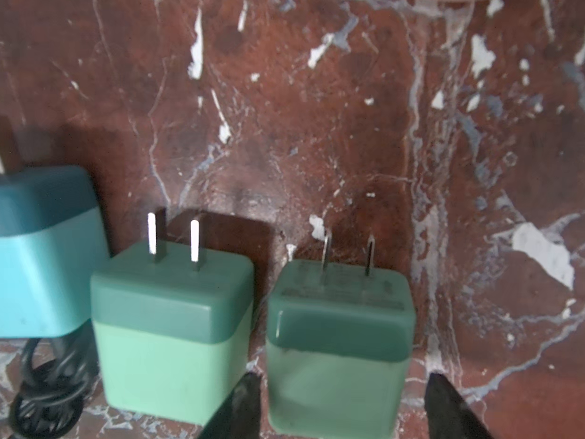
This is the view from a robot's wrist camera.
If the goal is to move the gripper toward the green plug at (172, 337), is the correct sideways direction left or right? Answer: Left.
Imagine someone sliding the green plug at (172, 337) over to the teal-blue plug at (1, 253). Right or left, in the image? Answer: Left.
